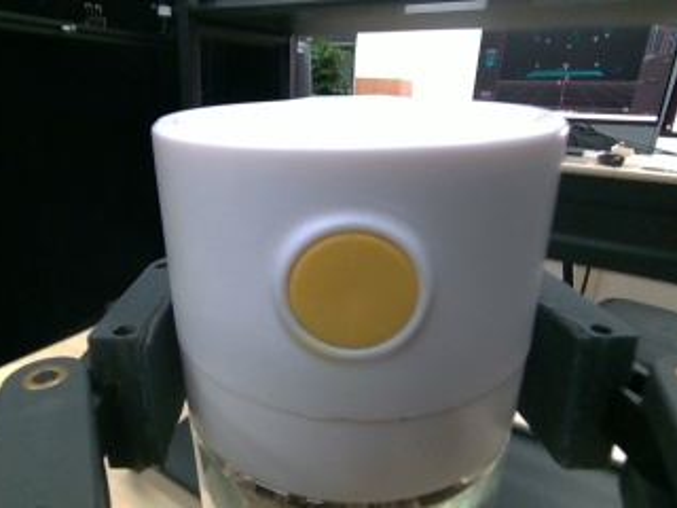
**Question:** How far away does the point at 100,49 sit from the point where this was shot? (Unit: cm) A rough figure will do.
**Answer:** approx. 124 cm

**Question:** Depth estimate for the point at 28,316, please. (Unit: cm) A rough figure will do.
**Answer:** approx. 118 cm

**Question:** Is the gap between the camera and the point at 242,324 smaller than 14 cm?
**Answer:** yep

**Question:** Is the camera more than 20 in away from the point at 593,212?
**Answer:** yep

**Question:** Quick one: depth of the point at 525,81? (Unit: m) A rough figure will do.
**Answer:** approx. 1.77 m

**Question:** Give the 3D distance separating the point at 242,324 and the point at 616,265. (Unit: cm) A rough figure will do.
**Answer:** approx. 106 cm

